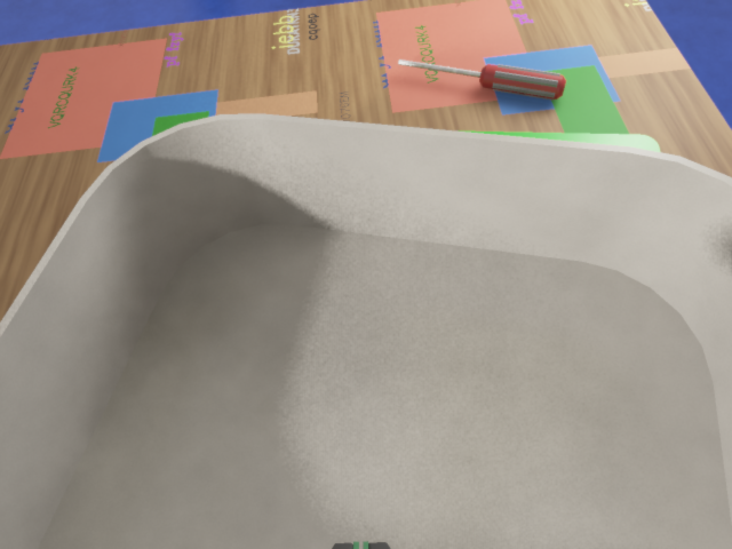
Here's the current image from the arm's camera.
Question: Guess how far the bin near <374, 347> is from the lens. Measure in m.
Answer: 0.272 m

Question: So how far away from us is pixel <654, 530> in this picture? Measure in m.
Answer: 0.218 m

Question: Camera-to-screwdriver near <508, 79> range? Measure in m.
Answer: 0.360 m

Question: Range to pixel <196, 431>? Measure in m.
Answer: 0.255 m

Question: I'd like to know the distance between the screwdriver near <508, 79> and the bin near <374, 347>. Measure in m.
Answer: 0.209 m

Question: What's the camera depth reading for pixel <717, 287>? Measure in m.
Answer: 0.238 m

